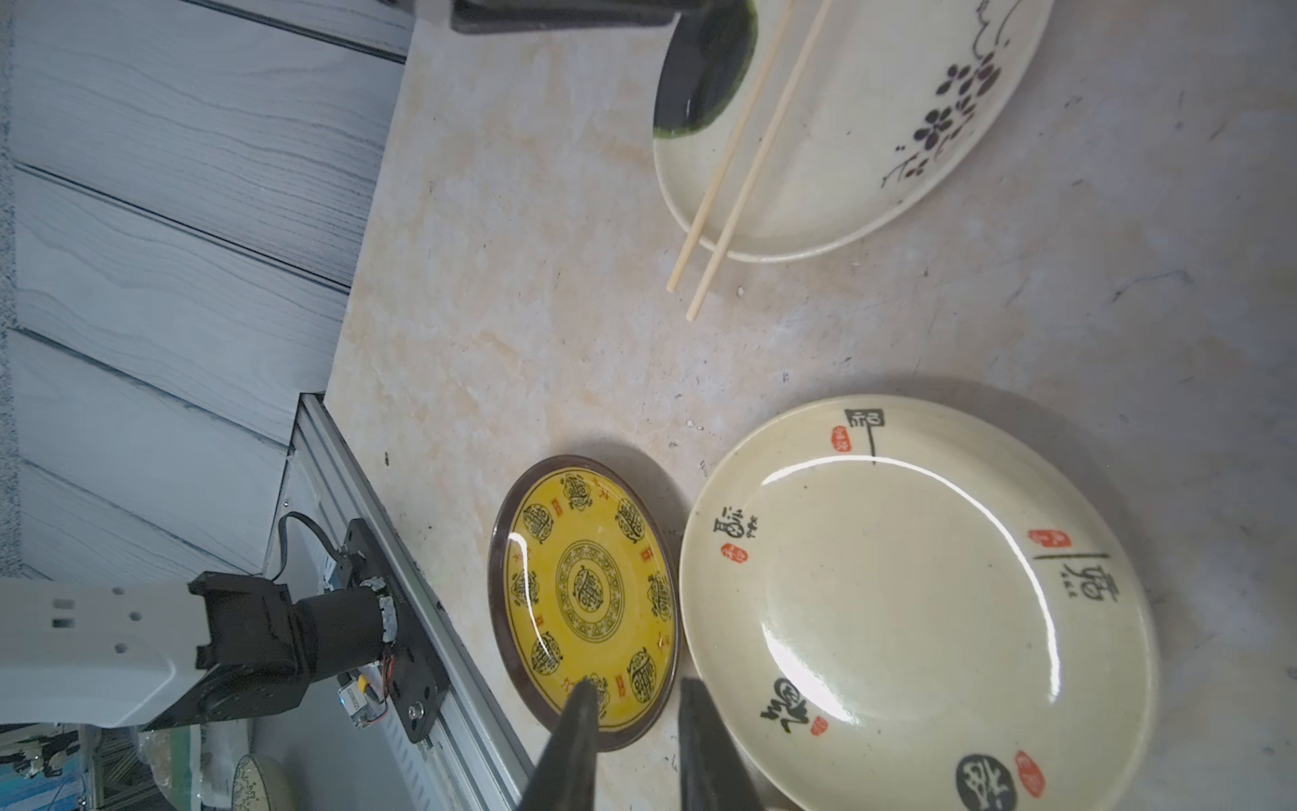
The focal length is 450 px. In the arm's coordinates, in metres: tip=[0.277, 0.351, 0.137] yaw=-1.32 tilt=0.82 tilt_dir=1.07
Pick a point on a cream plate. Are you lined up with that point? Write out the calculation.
Cream plate: pixel (916, 609)
Spot straight below the gripper: (818, 578)
Offset right in the image ≈ 0.035 m
Offset up in the image ≈ -0.006 m
Image right, in the arm's axes = (cos(yaw), sin(yaw)) = (cos(-1.32), sin(-1.32)) = (0.248, -0.969)
Image up, in the arm's axes = (-sin(yaw), cos(yaw)) = (0.969, 0.248)
Move = offset right × image right + offset up × image up = 0.035 × (0.248, -0.969) + (-0.006) × (0.969, 0.248) = (0.003, -0.035) m
New position = tip + move = (0.277, 0.351) + (0.003, -0.035) = (0.280, 0.316) m
Length of the move = √(0.003² + (-0.035)²) = 0.035 m
Lined up (within 0.02 m)? 0.035 ≥ 0.02, so no
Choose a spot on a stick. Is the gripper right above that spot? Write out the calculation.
Stick: pixel (817, 26)
Spot straight below the gripper: (818, 578)
Offset right in the image ≈ 0.005 m
Offset up in the image ≈ 0.217 m
Image right, in the arm's axes = (cos(yaw), sin(yaw)) = (cos(-1.32), sin(-1.32)) = (0.248, -0.969)
Image up, in the arm's axes = (-sin(yaw), cos(yaw)) = (0.969, 0.248)
Move = offset right × image right + offset up × image up = 0.005 × (0.248, -0.969) + 0.217 × (0.969, 0.248) = (0.212, 0.049) m
New position = tip + move = (0.277, 0.351) + (0.212, 0.049) = (0.489, 0.400) m
Length of the move = √(0.212² + 0.049²) = 0.218 m
Lined up (within 0.02 m)? 0.218 ≥ 0.02, so no
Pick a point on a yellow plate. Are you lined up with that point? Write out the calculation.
Yellow plate: pixel (583, 567)
Spot straight below the gripper: (818, 578)
Offset right in the image ≈ -0.135 m
Offset up in the image ≈ -0.015 m (measured parallel to the ground, though from here the point appears above the landing spot)
Image right, in the arm's axes = (cos(yaw), sin(yaw)) = (cos(-1.32), sin(-1.32)) = (0.248, -0.969)
Image up, in the arm's axes = (-sin(yaw), cos(yaw)) = (0.969, 0.248)
Move = offset right × image right + offset up × image up = -0.135 × (0.248, -0.969) + (-0.015) × (0.969, 0.248) = (-0.048, 0.127) m
New position = tip + move = (0.277, 0.351) + (-0.048, 0.127) = (0.229, 0.478) m
Length of the move = √((-0.048)² + 0.127²) = 0.136 m
Lined up (within 0.02 m)? 0.136 ≥ 0.02, so no
